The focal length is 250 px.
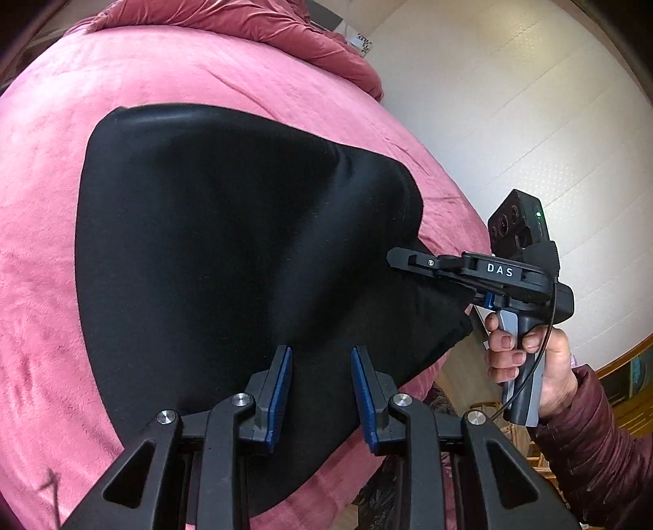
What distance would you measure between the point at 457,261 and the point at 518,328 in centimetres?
9.3

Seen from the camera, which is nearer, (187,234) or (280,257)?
(187,234)

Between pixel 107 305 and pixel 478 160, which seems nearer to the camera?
pixel 107 305

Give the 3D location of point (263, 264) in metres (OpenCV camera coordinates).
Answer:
(-0.031, -0.011, 0.134)

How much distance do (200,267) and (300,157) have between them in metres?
0.104

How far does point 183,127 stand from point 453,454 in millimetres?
200

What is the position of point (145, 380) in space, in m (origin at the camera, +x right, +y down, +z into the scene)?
(-0.079, 0.044, 0.087)

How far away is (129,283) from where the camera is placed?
0.096m

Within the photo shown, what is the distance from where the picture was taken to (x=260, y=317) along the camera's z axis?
12.4 cm

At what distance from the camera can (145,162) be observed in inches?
4.09

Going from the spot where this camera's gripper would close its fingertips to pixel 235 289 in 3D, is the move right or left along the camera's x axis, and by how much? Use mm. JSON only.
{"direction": "left", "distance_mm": 42}

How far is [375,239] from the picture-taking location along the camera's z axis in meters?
0.197

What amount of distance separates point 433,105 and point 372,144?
5.465 feet

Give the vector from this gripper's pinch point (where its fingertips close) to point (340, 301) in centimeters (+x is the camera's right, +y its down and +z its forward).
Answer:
(1.2, -2.4, 2.4)

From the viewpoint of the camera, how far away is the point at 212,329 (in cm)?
10.8

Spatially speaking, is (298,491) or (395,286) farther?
(395,286)

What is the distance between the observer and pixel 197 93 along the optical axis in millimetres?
250

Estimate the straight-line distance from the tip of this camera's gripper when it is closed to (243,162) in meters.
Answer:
0.116

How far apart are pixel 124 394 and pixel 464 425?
5.44 inches

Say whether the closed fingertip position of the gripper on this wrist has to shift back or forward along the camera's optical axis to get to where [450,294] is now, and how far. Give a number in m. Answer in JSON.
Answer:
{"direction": "forward", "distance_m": 0.082}

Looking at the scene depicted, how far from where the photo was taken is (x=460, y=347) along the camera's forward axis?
1447 millimetres

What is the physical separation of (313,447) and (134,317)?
10.9cm

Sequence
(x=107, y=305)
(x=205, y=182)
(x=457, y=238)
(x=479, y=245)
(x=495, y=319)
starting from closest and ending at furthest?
1. (x=107, y=305)
2. (x=205, y=182)
3. (x=495, y=319)
4. (x=457, y=238)
5. (x=479, y=245)

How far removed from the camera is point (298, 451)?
0.353 feet

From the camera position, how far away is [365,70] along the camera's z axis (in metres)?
1.022

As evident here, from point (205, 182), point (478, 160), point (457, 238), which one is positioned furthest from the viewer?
point (478, 160)

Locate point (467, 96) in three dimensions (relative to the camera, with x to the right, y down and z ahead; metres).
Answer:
(1.142, -1.470, 1.298)
